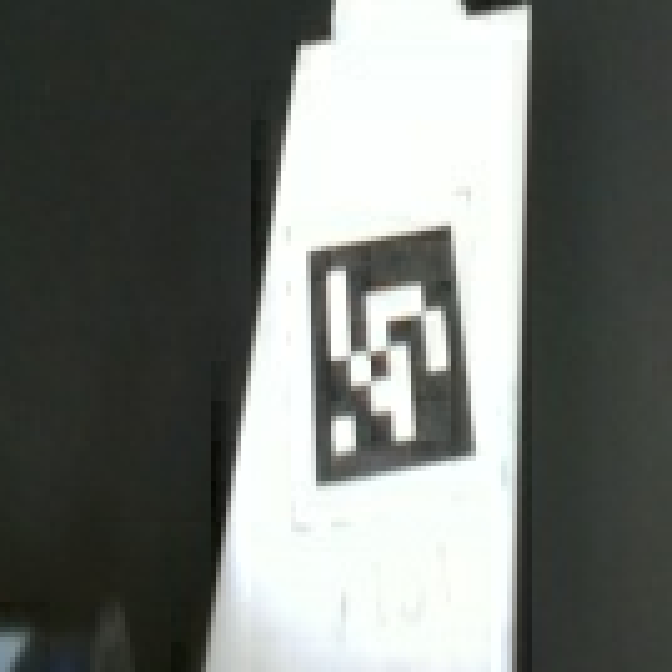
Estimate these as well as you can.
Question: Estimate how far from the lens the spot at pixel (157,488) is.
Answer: approximately 5.5 inches

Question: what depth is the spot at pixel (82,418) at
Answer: approximately 5.7 inches

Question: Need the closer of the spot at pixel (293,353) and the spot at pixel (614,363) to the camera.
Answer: the spot at pixel (293,353)

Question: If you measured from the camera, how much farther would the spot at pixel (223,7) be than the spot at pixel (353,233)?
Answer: approximately 2.5 inches

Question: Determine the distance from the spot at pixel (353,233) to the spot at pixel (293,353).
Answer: approximately 0.5 inches

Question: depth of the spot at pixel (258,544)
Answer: approximately 3.8 inches

